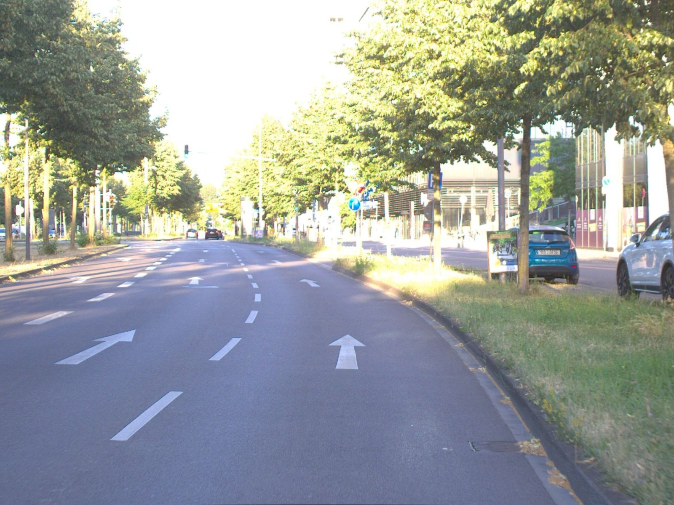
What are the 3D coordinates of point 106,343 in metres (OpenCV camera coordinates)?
(-2.88, 1.13, 18.03)

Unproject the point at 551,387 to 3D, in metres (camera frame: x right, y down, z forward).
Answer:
(1.81, 1.13, 12.18)

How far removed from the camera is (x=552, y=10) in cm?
1588

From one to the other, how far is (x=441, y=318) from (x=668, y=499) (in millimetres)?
17082

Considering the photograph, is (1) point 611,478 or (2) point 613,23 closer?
(1) point 611,478

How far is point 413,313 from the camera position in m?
25.5

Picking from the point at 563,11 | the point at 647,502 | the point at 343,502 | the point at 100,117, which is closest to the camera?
the point at 647,502

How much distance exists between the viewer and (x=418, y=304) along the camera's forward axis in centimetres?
2813

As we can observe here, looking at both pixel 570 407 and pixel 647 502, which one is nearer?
pixel 647 502

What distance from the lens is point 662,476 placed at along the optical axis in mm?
7787

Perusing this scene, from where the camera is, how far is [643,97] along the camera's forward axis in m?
15.5

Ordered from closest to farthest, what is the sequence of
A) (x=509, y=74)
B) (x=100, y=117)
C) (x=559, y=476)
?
1. (x=559, y=476)
2. (x=509, y=74)
3. (x=100, y=117)

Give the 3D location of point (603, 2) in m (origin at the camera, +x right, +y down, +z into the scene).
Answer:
(2.80, -2.61, 15.21)

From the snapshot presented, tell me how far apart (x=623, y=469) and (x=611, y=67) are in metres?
7.91

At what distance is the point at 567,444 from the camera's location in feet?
32.1

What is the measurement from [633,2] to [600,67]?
0.87 m

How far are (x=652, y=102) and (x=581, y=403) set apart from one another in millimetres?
5794

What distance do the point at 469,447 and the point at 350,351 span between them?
287 inches

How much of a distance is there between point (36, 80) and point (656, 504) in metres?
28.8

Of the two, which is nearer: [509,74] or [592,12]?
[592,12]

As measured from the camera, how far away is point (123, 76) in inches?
2093

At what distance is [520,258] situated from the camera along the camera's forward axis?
3081 centimetres

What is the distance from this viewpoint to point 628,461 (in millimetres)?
8444
